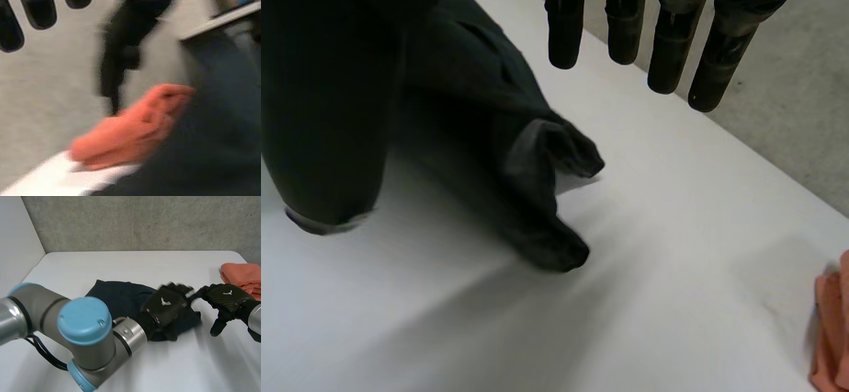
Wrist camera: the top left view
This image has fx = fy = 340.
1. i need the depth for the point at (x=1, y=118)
Looks like 31.9 in.
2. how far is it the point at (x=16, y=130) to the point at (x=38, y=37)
Best guess: 11.2 in.
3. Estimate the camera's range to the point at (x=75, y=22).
It's about 44.0 in away.
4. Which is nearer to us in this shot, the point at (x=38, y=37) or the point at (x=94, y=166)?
The nearer one is the point at (x=94, y=166).
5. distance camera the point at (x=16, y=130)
Close to 32.9 in.
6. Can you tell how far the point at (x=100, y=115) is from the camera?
The camera is 43.1 in from the point at (x=100, y=115).
